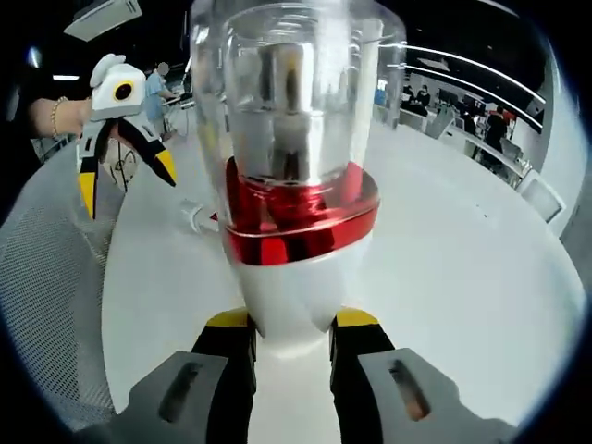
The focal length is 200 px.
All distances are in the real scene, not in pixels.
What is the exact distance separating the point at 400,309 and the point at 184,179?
38.6 cm

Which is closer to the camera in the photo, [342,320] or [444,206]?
[342,320]

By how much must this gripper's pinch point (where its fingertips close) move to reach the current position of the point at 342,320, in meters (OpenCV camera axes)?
(0.015, -0.004, -0.037)

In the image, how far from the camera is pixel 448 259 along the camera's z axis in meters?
0.18

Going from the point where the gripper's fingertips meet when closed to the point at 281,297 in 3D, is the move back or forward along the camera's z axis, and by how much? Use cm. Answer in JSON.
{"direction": "back", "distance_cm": 6.4}

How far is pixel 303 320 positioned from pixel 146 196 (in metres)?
0.36

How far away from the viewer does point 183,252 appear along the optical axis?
0.19 m

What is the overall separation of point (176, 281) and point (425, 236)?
0.974ft

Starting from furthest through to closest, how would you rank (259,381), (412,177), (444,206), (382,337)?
(412,177) > (444,206) > (259,381) > (382,337)

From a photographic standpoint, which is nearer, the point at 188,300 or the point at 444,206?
the point at 188,300

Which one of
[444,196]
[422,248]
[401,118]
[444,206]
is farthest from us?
[401,118]

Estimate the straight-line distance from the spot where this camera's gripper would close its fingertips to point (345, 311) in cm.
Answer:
3.3

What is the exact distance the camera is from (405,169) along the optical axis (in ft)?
1.22

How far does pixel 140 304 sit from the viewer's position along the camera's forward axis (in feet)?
0.45

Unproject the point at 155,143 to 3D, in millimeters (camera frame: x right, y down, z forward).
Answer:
(-178, -102, 193)

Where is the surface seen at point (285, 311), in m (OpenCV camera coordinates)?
(-0.003, 0.034, 0.070)

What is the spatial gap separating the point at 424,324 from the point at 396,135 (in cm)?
70.9

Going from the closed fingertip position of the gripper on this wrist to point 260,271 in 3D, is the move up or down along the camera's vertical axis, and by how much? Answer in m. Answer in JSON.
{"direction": "up", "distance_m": 0.041}

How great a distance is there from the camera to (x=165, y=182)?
1.053 ft

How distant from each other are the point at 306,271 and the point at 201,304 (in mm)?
138

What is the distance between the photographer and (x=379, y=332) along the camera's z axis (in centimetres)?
7.7

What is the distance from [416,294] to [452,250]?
0.340ft

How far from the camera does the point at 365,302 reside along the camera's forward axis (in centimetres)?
15.2

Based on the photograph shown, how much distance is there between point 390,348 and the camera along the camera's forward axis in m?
0.06

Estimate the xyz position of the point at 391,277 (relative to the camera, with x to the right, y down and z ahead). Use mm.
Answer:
(97, 54, 170)

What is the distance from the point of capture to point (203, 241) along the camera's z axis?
0.21m

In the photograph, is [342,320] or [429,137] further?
[429,137]
